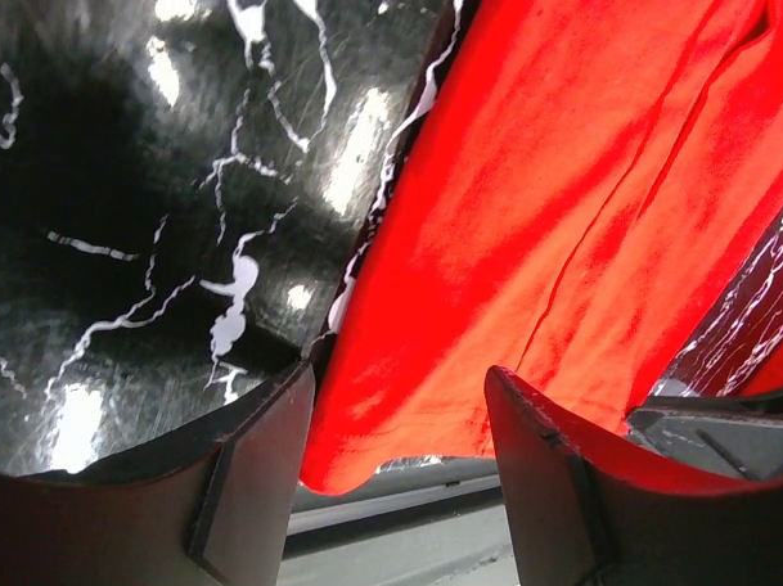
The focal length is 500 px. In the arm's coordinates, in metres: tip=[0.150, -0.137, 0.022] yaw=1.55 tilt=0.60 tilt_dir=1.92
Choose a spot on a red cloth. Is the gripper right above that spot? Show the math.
Red cloth: pixel (612, 147)
Spot straight below the gripper: (381, 362)
Offset right in the picture: about 0.088 m
Offset up in the picture: about 0.051 m
Picture right, in the arm's axes = (cos(yaw), sin(yaw)) = (cos(1.55), sin(1.55)) = (0.021, 1.000)
Picture up, in the arm's axes = (-sin(yaw), cos(yaw)) = (-1.000, 0.021)
Move = offset right * picture right + offset up * picture up = 0.088 * (0.021, 1.000) + 0.051 * (-1.000, 0.021) = (-0.049, 0.089) m
Target = tip + move = (0.150, -0.137) + (-0.049, 0.089) = (0.101, -0.048) m
Length of the move = sqrt((-0.049)^2 + 0.089^2) = 0.102 m
Lined up (within 0.02 m)? 0.102 >= 0.02, so no
